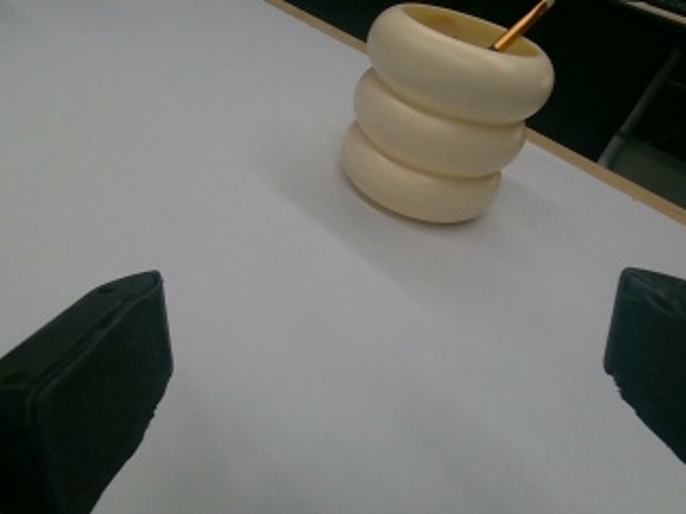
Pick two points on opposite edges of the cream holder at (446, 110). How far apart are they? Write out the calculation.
True size ≈ 9.6 cm
Opposite edges: (356, 89), (521, 144)
Size in pixels = √((521 − 356)² + (144 − 89)²) = 174 px
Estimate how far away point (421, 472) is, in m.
0.159
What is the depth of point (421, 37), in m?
0.222
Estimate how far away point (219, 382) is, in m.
0.166
